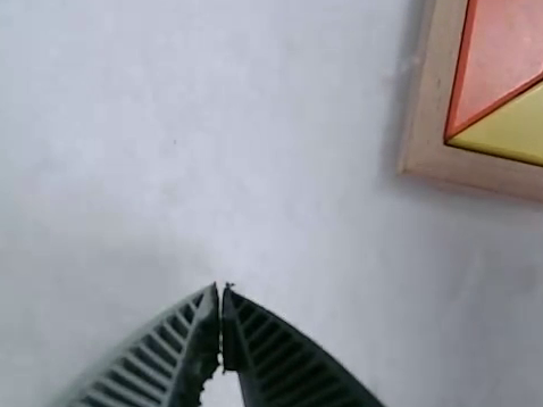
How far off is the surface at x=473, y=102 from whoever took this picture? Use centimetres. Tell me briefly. The estimated depth of the surface at x=473, y=102 from the camera is 15.7 centimetres.
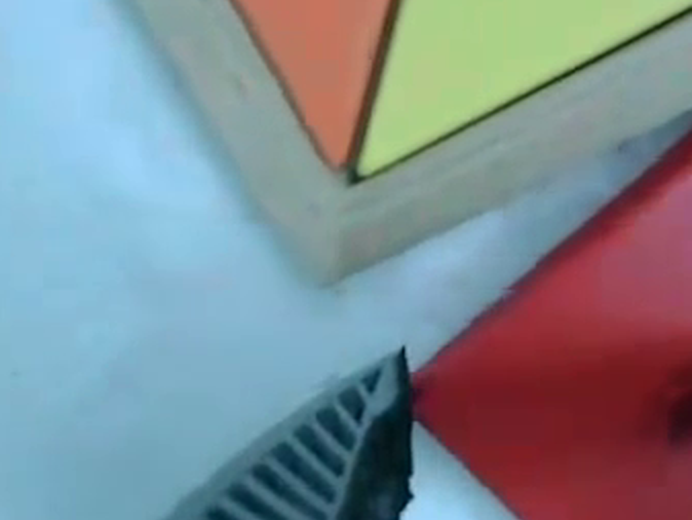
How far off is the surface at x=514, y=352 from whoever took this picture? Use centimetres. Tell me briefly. The estimated depth of the surface at x=514, y=352 from the camera is 11.7 centimetres.
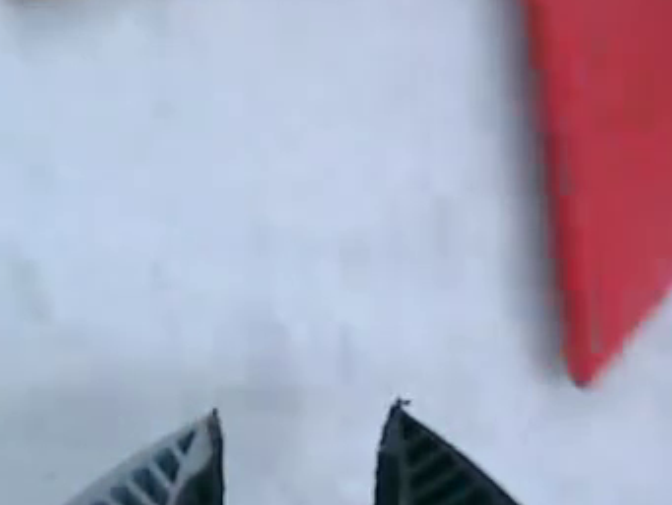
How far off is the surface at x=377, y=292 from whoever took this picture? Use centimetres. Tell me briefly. The estimated depth of the surface at x=377, y=292 from the camera is 14.5 centimetres.
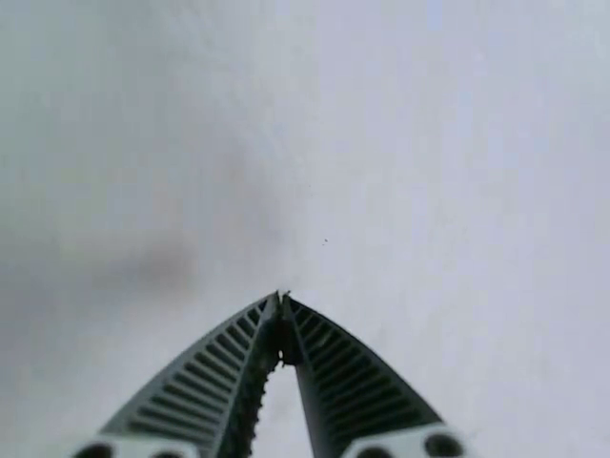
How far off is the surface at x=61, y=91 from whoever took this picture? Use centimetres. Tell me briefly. The estimated depth of the surface at x=61, y=91 from the camera is 13.9 centimetres.
